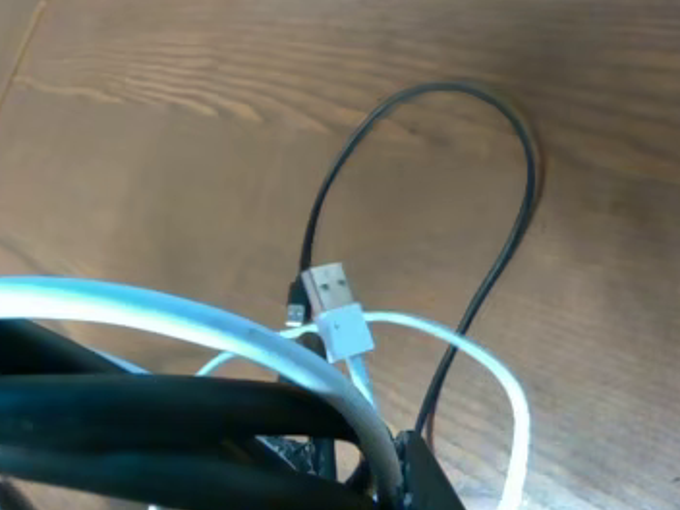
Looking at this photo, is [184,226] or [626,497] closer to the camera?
[626,497]

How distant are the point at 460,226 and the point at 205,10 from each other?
0.383 m

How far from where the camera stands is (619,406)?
0.301m

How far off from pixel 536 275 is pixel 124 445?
0.993ft

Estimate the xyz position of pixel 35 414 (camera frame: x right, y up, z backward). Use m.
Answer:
(-0.033, -0.018, -0.068)

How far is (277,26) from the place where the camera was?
1.779ft

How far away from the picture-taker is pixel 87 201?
636mm

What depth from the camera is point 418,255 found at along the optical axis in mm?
391

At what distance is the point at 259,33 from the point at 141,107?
0.156 meters

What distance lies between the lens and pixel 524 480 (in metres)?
0.316

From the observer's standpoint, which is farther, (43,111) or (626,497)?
(43,111)

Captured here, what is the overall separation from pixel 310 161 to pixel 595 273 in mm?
227

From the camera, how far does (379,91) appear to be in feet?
1.477

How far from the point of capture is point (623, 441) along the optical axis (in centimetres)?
29.5

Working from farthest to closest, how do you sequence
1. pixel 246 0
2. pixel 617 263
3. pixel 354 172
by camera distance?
pixel 246 0 → pixel 354 172 → pixel 617 263

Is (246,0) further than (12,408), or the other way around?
(246,0)

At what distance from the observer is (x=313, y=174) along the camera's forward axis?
0.464 m

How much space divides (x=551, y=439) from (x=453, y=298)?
0.096 meters

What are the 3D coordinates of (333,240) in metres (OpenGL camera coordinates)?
(-0.005, 0.010, -0.435)

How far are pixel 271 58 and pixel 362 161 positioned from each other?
155 mm

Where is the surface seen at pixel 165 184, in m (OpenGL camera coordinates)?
(-0.159, 0.064, -0.570)

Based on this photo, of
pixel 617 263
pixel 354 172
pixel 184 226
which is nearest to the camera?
pixel 617 263

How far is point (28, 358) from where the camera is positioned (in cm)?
8.0
